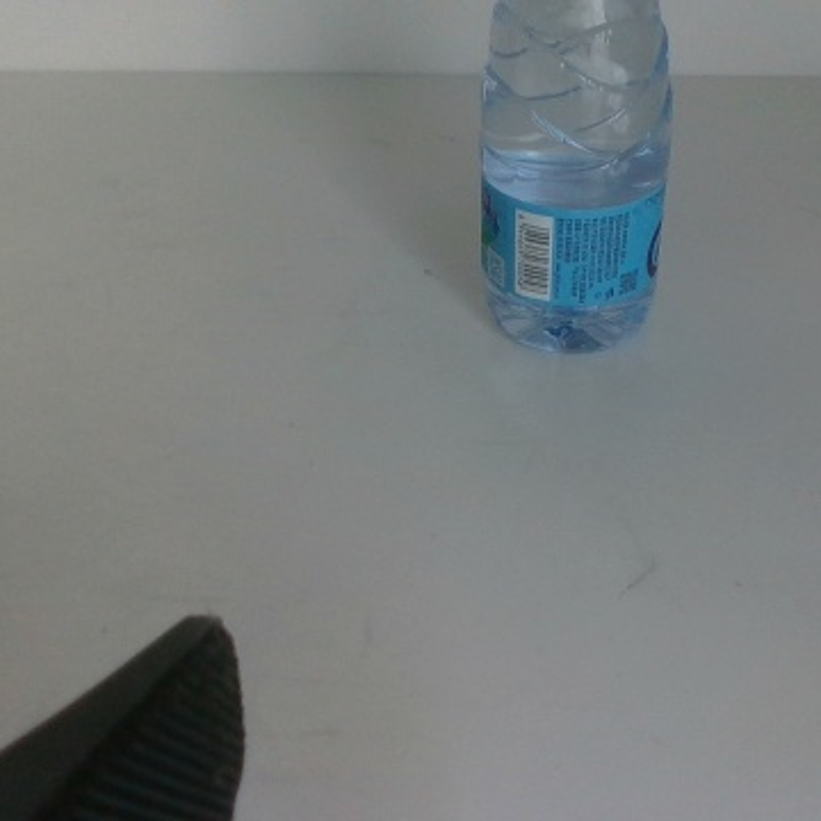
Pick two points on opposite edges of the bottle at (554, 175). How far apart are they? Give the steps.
Actual span ~ 6.0 cm
Endpoints: (482, 175), (664, 175)
Span in pixels = 664 - 482 = 182 px
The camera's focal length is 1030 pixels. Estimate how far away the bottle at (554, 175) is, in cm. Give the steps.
Distance = focal length * actual span / span in pixels = 1030 * 6.0 / 182 = 34.0 cm
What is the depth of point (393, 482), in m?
0.317
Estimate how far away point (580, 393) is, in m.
0.352
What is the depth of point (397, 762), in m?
0.240
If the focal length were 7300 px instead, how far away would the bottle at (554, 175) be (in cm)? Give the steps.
Distance = focal length * actual span / span in pixels = 7300 * 6.0 / 182 = 240.7 cm
